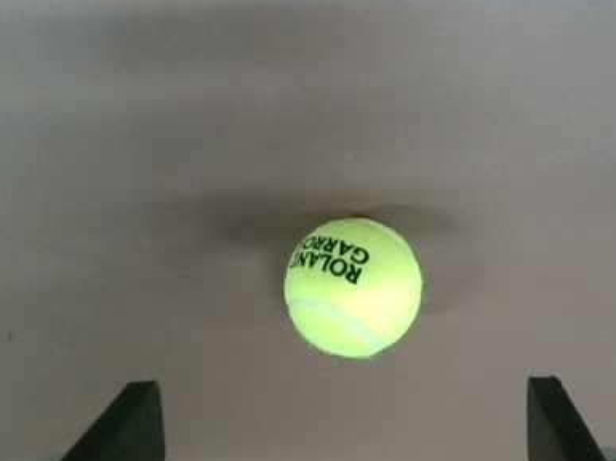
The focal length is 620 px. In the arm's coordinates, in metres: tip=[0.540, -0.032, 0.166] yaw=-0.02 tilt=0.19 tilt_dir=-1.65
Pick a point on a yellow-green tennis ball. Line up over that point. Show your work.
Yellow-green tennis ball: pixel (352, 287)
Going straight down, the gripper lands at: (365, 180)
Error right in the picture ≈ -0.005 m
Error up in the picture ≈ -0.031 m
Picture right, in the arm's axes = (cos(yaw), sin(yaw)) = (cos(-0.02), sin(-0.02)) = (1.000, -0.020)
Picture up, in the arm's axes = (-sin(yaw), cos(yaw)) = (0.020, 1.000)
Move = error right × picture right + error up × picture up = -0.005 × (1.000, -0.020) + (-0.031) × (0.020, 1.000) = (-0.006, -0.031) m
Goal = tip + move = (0.540, -0.032) + (-0.006, -0.031) = (0.534, -0.063) m
Distance to move = √((-0.006)² + (-0.031)²) = 0.032 m
Already lined up (within 0.02 m)? 0.032 ≥ 0.02, so no
